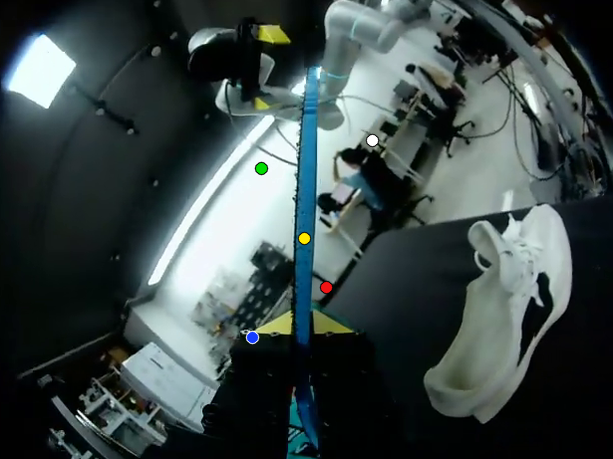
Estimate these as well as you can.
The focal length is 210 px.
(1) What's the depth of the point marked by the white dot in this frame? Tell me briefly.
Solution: Close to 3.15 m.
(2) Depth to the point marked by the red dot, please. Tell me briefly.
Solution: Its depth is about 3.20 m.
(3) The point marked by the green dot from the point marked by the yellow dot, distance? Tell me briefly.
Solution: I'd say 3.42 m.
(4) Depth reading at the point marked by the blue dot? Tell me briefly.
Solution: Estimated at 0.08 m.
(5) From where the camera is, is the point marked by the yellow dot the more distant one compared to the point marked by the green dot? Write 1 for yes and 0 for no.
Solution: 0
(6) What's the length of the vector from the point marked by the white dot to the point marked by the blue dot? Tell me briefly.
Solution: It comes to 3.60 m.
